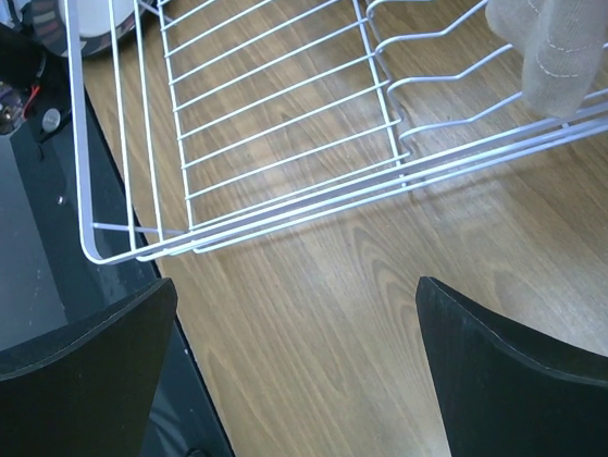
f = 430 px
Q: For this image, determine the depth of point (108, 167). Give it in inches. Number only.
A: 18.4
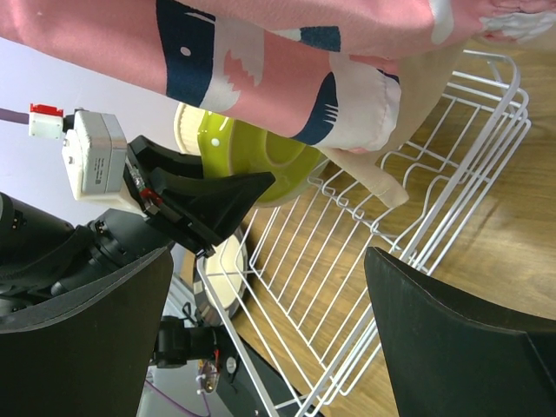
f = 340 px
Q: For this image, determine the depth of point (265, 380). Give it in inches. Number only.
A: 22.1
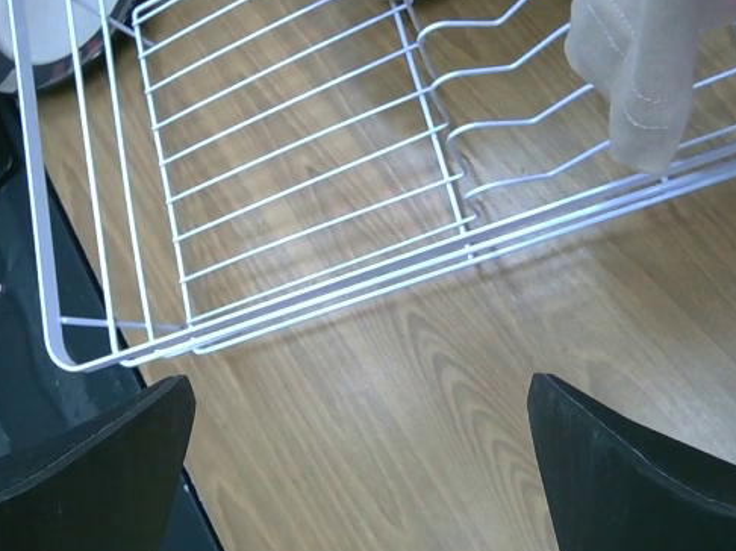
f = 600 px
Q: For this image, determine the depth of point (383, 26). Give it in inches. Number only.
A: 16.0
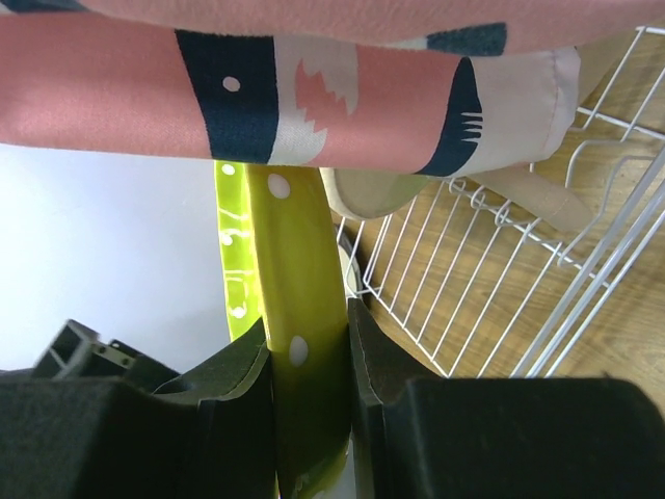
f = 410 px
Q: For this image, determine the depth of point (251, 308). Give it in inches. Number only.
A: 10.3
